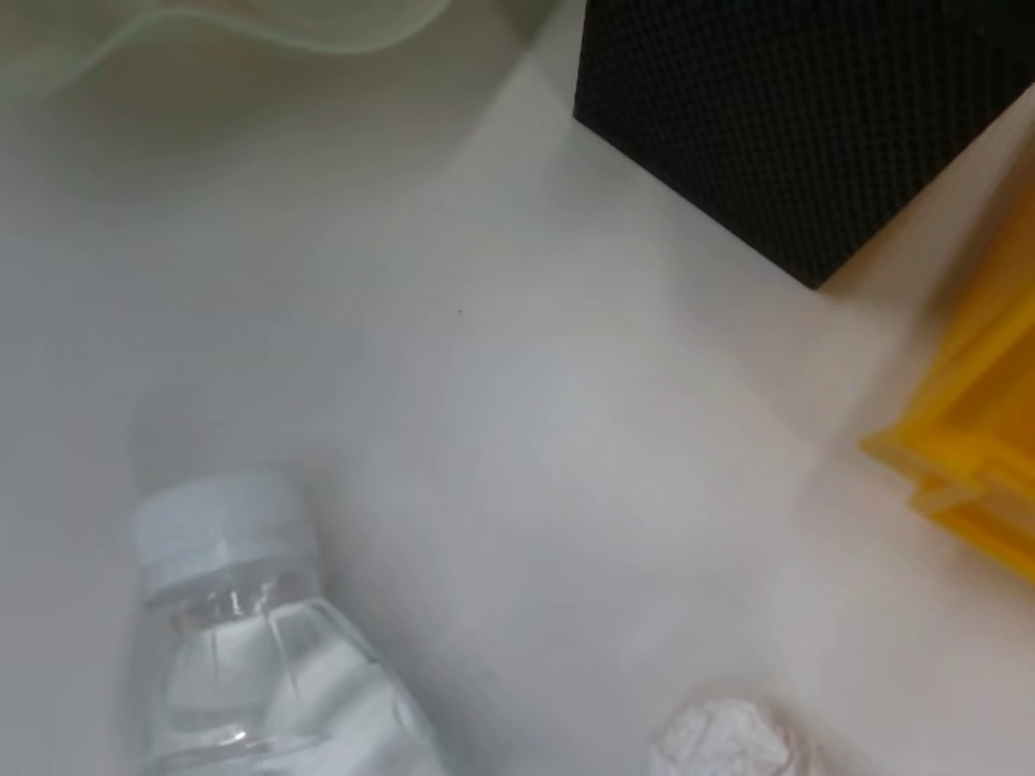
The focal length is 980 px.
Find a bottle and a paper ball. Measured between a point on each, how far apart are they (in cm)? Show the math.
Bottle: at (261, 649), depth ≈ 18.7 cm
Paper ball: at (728, 746), depth ≈ 20.4 cm
Difference across the image ≈ 9.5 cm
Depth difference = 20.4 − 18.7 = 1.7 cm
Distance = √(difference across the image² + depth difference²) = √(9.5² + 1.7²) = 9.7 cm
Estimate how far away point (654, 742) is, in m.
0.21
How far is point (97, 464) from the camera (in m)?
0.22
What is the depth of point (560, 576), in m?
0.21
